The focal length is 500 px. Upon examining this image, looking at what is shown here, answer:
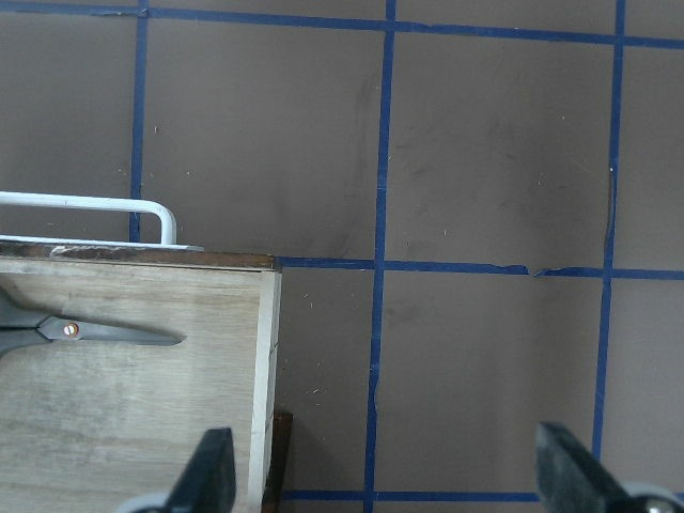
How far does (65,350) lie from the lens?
0.375m

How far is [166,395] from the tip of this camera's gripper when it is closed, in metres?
0.264

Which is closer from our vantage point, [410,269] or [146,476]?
[146,476]

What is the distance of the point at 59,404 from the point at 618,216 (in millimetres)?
540

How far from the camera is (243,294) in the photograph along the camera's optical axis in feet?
1.208

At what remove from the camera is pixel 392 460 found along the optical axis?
51.2 cm

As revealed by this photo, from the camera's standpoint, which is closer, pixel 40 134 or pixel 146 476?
pixel 146 476

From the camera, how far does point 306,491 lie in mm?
509

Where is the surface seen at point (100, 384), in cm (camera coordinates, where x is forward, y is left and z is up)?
(37.4, 18.3, -9.5)

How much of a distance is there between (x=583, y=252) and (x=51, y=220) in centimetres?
53.7

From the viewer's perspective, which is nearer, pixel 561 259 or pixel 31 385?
pixel 31 385

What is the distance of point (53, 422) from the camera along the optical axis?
371 millimetres

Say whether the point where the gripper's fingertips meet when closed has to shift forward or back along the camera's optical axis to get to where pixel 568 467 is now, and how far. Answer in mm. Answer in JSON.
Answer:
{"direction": "back", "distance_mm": 37}

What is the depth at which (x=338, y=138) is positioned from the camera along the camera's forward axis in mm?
496

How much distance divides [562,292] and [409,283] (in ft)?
0.525

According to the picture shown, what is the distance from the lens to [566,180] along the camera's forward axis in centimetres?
50.9

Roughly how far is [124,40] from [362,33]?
23.3cm

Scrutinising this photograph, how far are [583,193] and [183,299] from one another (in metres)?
0.404

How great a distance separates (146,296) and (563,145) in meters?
0.422

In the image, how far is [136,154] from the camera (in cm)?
48.8

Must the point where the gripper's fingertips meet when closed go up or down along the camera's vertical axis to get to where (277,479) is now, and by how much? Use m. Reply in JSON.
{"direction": "down", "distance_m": 0.121}

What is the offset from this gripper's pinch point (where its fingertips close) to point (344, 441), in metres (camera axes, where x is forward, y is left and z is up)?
(0.349, 0.011, -0.131)

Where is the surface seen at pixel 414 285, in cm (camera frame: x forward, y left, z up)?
(50.6, -7.2, -2.8)

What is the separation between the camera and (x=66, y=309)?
0.376 metres

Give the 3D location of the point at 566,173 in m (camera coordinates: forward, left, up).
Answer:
(0.509, -0.229, 0.087)
